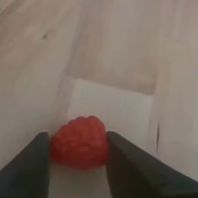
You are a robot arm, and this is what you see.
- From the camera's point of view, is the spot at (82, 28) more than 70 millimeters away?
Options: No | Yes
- Yes
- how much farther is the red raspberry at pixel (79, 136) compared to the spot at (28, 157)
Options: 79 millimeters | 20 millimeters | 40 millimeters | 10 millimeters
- 20 millimeters
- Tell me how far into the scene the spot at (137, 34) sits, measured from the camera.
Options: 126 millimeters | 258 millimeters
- 126 millimeters
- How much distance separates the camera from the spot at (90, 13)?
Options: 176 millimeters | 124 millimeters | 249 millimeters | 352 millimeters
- 124 millimeters
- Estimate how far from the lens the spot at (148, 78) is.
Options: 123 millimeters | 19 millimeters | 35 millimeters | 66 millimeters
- 123 millimeters
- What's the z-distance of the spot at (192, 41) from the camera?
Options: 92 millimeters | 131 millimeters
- 131 millimeters
